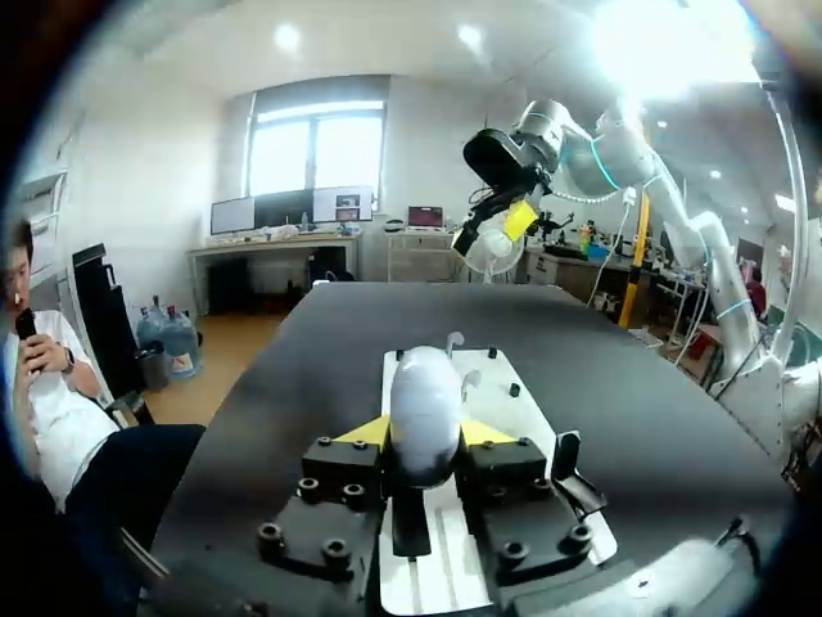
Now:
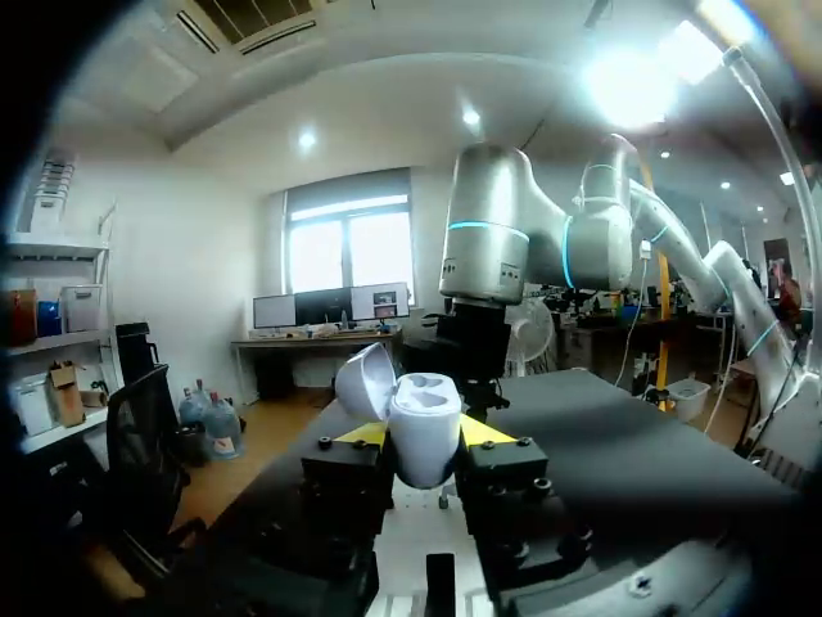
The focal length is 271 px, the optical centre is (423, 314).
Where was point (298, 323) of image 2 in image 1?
[257, 226]
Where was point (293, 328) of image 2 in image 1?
[251, 231]
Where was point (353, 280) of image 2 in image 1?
[316, 182]
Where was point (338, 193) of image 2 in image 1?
[310, 95]
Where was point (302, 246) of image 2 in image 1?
[266, 147]
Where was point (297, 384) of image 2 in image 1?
[253, 290]
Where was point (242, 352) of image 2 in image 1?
[198, 261]
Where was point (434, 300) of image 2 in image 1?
[398, 206]
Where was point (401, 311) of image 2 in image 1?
[364, 215]
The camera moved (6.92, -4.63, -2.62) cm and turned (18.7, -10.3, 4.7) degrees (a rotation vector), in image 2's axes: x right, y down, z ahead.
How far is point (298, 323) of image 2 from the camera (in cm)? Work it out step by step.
In image 1: (257, 226)
Lens distortion: too large to triangulate
Estimated depth ~ 256.1 cm
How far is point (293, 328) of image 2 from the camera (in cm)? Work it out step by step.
In image 1: (251, 231)
Lens distortion: too large to triangulate
Estimated depth ~ 253.4 cm
